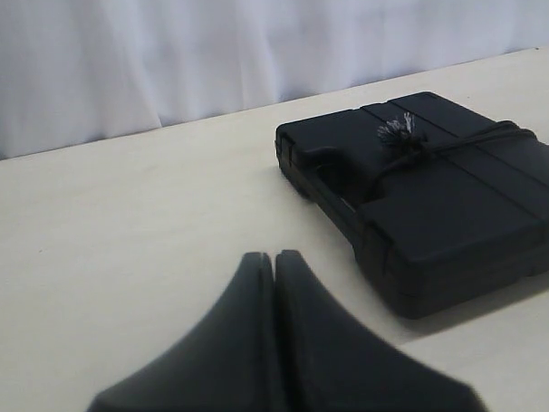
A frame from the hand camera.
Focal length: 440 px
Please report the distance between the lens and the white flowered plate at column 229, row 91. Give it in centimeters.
Not in view

Any case in view?
Yes

